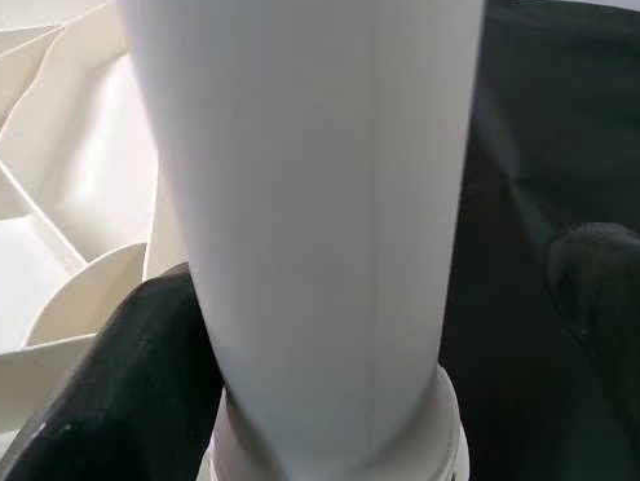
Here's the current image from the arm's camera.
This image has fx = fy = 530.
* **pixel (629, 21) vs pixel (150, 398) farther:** pixel (629, 21)
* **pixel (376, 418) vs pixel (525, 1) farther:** pixel (525, 1)
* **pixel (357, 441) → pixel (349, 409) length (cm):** 0.7
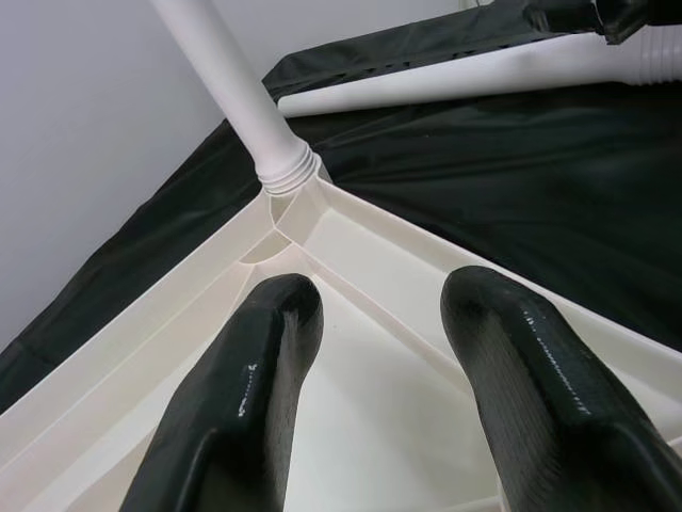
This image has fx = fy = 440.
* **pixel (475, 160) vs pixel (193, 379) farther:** pixel (475, 160)
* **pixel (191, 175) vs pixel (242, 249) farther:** pixel (191, 175)
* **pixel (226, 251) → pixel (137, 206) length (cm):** 31.7
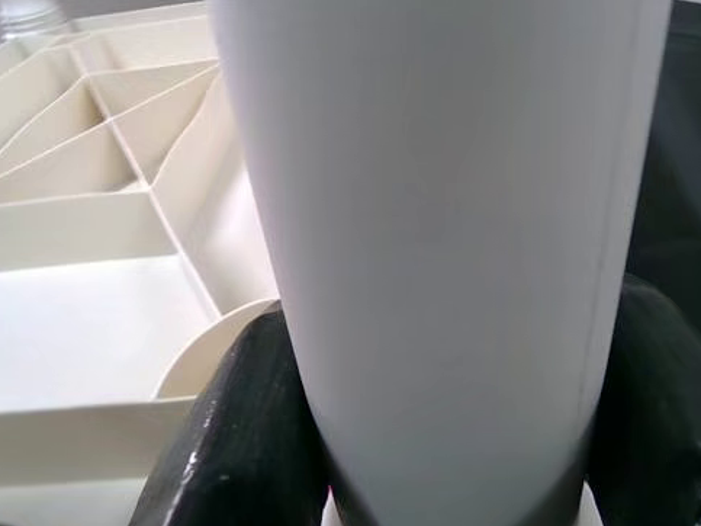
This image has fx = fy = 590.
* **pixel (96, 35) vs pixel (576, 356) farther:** pixel (96, 35)
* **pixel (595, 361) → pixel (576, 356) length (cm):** 0.4
